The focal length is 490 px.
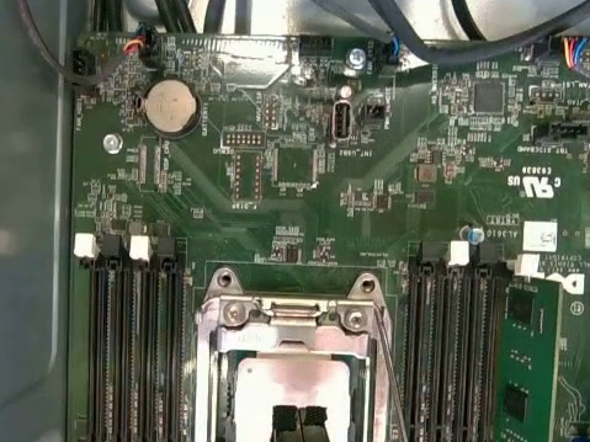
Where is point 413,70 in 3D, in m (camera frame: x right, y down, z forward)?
(0.046, -0.058, 0.193)

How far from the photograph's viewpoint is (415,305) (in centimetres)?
19.0

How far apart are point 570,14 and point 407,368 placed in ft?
0.472

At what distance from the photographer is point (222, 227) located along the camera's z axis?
7.54 inches

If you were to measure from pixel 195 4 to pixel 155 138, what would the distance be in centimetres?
6.3

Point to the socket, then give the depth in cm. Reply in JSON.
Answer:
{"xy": [205, 345], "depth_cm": 18.9}

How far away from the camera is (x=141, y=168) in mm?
191

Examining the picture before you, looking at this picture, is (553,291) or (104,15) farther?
(104,15)

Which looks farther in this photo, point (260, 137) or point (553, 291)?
point (260, 137)

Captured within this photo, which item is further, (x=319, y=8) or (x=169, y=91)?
(x=319, y=8)

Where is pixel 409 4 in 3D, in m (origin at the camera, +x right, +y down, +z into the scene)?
(0.047, -0.090, 0.207)

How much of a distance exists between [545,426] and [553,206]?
82 mm

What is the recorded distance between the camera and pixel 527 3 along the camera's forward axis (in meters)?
0.207

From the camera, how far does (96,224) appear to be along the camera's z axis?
7.51 inches

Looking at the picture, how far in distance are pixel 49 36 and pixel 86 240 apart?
0.248 ft

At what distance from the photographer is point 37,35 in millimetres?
155

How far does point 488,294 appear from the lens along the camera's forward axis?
18.9 cm

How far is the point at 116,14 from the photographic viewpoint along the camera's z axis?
0.205 m

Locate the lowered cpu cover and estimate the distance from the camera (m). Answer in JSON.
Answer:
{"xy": [295, 314], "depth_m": 0.186}
